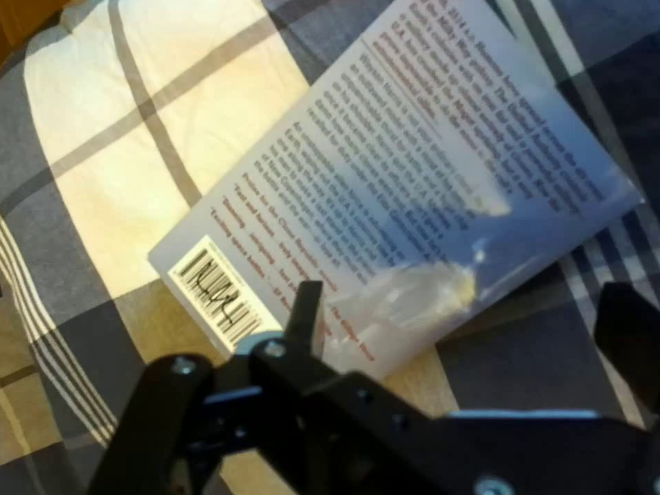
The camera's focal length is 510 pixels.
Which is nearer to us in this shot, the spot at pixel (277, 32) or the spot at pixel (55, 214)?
The spot at pixel (277, 32).
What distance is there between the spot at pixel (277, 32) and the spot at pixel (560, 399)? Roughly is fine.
20 cm.
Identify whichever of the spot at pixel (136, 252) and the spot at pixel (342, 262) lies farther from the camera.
The spot at pixel (136, 252).
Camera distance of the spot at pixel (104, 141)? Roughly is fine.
28 cm.
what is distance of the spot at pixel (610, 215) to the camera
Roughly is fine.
17 cm.
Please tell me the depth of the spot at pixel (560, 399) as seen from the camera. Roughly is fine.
21 cm.
